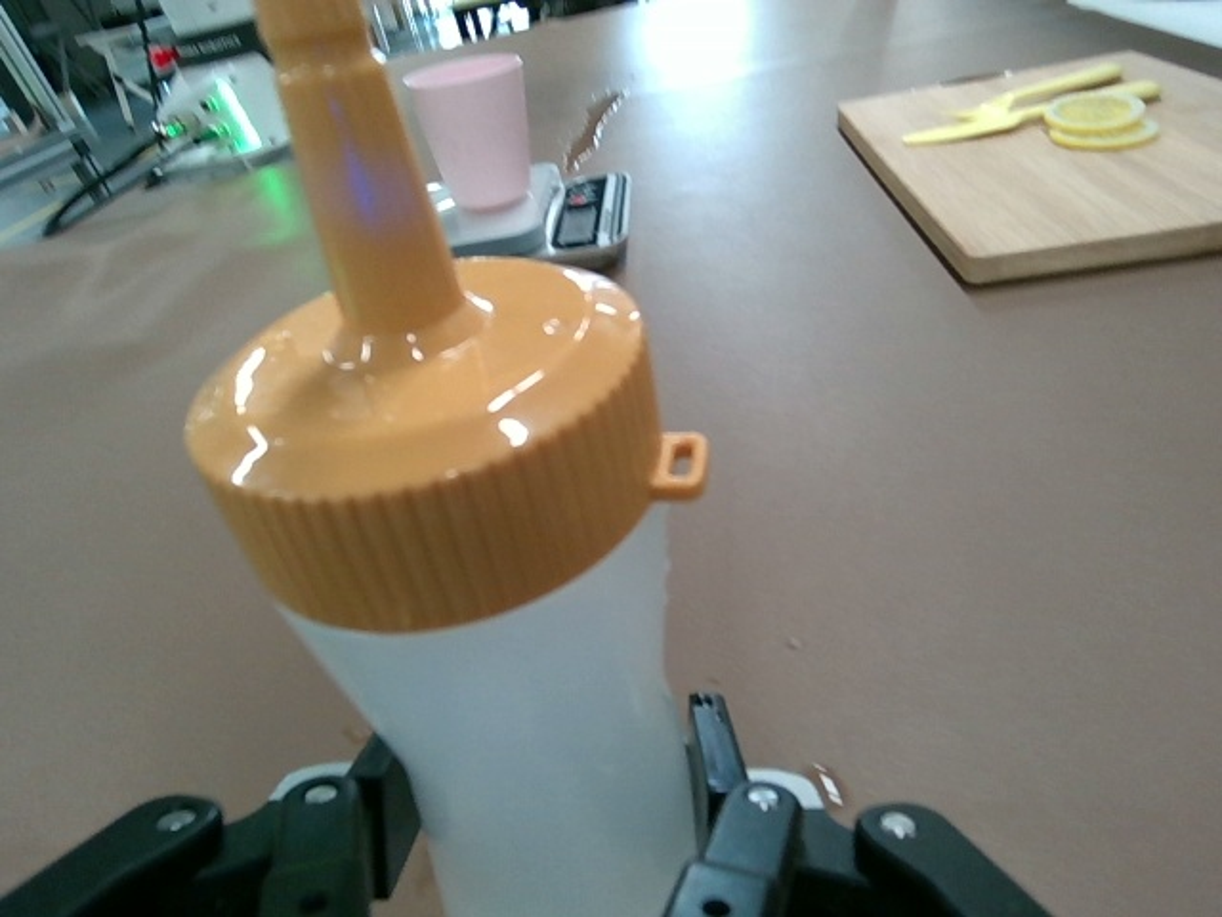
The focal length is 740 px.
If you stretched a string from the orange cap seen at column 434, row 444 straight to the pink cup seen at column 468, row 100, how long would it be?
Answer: 44.5 cm
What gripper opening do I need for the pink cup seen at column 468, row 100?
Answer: 6.6 cm
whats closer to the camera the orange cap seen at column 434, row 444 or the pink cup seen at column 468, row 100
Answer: the orange cap
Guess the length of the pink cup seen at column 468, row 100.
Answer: 9.9 cm
